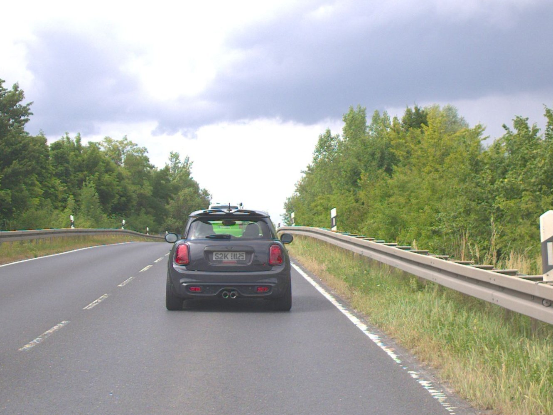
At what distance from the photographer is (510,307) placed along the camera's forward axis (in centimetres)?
1310

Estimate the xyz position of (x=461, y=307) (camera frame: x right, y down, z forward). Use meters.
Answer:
(2.12, 1.14, 16.40)

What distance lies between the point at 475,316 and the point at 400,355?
152 centimetres

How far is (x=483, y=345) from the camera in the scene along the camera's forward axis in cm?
1261

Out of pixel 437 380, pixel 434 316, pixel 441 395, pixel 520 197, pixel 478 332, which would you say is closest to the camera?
pixel 441 395

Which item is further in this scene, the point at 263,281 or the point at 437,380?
the point at 263,281

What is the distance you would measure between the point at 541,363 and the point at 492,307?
4.34m

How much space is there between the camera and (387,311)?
18548mm

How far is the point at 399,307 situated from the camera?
18.4m

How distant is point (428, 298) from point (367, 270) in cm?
772

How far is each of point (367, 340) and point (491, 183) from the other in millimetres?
14757

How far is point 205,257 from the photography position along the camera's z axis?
1875 centimetres

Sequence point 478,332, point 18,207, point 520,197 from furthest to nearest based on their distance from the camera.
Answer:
point 18,207 → point 520,197 → point 478,332

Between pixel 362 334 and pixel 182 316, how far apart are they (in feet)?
11.1

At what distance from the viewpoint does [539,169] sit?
2869 centimetres

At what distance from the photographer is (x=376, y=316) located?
18707mm

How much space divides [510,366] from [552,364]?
49 cm

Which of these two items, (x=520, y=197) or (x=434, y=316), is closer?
(x=434, y=316)

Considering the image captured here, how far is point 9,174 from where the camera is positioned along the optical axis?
57271 millimetres

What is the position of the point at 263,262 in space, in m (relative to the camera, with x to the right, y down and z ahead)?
(-0.17, 0.71, 18.74)

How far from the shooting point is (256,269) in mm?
18774

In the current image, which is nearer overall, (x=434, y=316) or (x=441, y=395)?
(x=441, y=395)

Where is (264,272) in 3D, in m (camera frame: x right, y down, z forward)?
(-0.16, 0.85, 18.76)
